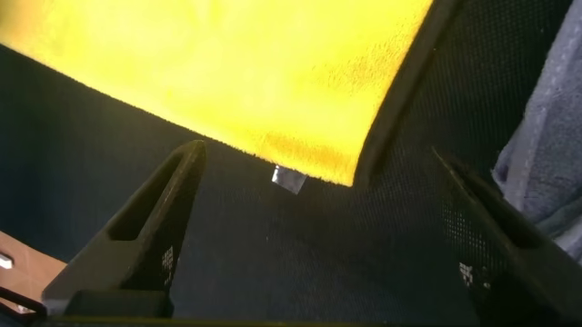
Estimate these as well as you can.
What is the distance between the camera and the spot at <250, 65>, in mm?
143 millimetres.

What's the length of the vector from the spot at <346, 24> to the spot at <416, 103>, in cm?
4.8 centimetres.

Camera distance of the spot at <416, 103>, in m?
0.136 metres.

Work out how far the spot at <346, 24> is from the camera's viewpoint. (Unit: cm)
12.7 centimetres.

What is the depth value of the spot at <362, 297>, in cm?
18.2 centimetres.

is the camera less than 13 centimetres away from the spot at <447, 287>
No.

